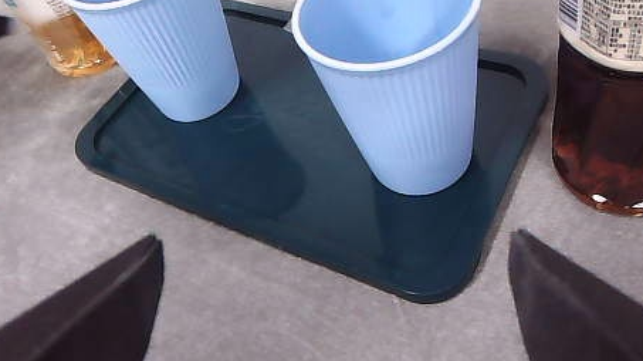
Question: Tell me the along-axis distance from the gripper's tips to the blue cup at x=186, y=49. [cm]
Answer: 23.9

Question: Where along the depth axis is the tray at x=274, y=169, counting from the camera (cm)?
Answer: 36.2

Question: In this wrist-cam shot, is the blue cup at x=186, y=49 on the left or the right side of the fingers?
Answer: left

Question: The tray at x=274, y=169: left or right of the hand?
Answer: left

